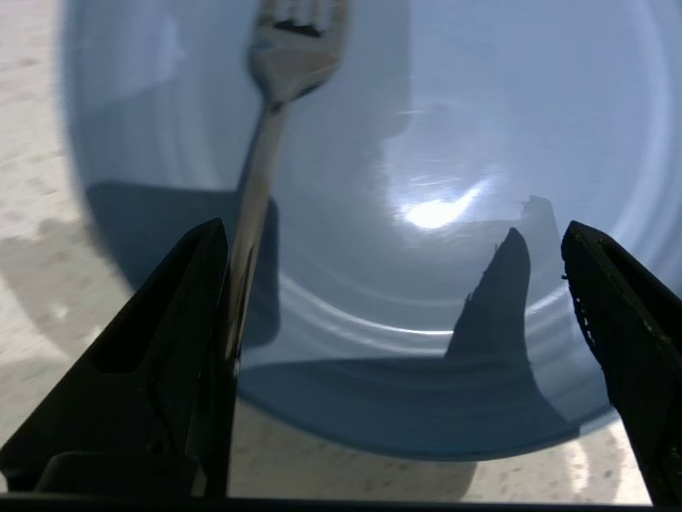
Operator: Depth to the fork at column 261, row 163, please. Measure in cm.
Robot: Approximately 13 cm.
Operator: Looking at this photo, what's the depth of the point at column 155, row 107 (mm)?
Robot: About 130 mm from the camera.
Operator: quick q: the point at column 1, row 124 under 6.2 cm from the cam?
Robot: Nope
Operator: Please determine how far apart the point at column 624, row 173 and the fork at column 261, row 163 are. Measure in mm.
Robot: 111 mm or so.
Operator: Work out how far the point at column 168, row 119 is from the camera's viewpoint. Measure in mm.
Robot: Approximately 131 mm.
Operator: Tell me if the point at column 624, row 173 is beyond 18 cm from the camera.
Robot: Nope
